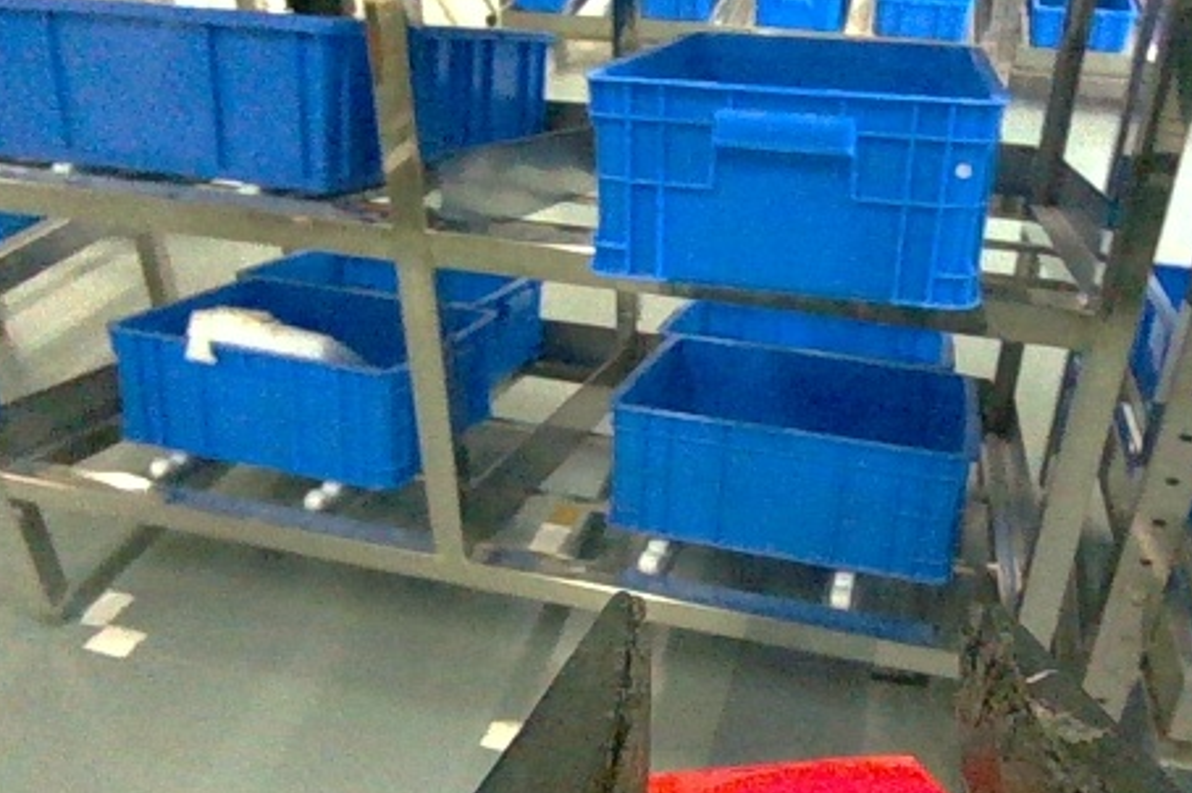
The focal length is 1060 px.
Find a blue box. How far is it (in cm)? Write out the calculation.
Position in the image: (851, 148)
Edges: (596, 141), (990, 181)
Apparent span = √((990 - 596)² + (181 - 141)²) = 396 px
Real span ≈ 30.4 cm
Distance from the camera = focal length · real span / apparent span = 1060 · 30.4 / 396 = 81.4 cm
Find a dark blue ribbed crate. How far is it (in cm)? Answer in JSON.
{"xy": [508, 298], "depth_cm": 167.7}
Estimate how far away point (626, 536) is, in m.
1.454
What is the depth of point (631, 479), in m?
1.269
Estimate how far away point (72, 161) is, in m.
1.146
